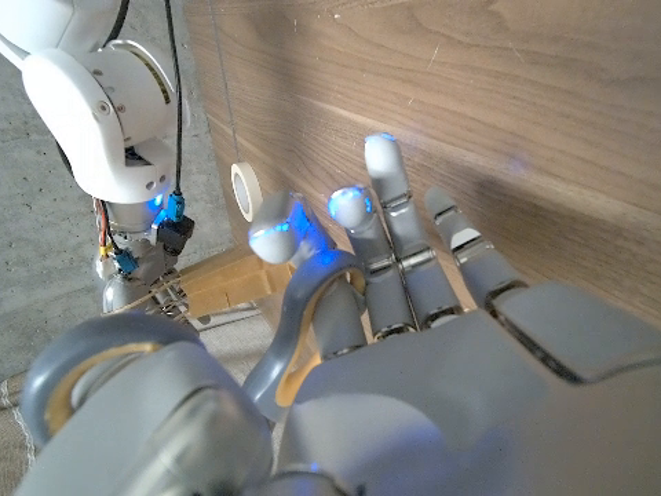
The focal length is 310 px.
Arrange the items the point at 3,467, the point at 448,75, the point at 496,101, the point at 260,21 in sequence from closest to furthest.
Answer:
the point at 496,101
the point at 448,75
the point at 260,21
the point at 3,467

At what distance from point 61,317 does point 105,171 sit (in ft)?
2.715

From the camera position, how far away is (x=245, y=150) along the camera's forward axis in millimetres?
633

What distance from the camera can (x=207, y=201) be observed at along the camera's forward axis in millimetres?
918

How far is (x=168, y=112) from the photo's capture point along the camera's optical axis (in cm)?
26.4

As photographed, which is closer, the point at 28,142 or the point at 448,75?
the point at 448,75

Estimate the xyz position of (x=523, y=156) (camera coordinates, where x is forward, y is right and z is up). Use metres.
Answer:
(0.177, 0.116, 0.050)

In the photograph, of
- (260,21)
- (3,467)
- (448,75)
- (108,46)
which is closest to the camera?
(448,75)

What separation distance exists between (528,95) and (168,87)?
25.8 centimetres

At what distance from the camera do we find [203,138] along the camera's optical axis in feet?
2.775

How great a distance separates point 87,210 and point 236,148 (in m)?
0.406

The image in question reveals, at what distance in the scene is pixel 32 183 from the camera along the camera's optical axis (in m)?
0.711

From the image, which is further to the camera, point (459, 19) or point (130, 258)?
point (130, 258)

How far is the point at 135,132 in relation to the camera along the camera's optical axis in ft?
0.810

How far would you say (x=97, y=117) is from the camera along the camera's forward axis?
0.216m

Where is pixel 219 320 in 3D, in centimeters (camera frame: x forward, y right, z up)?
(95.8, -33.4, -20.4)

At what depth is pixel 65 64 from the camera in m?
0.209

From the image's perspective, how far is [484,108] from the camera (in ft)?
0.623

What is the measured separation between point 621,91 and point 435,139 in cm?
11.0

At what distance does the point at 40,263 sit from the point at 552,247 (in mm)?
1015

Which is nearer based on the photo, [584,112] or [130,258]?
[584,112]

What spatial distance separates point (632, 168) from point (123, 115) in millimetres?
310

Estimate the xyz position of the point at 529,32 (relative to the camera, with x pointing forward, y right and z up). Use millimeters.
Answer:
(158, 106, 105)
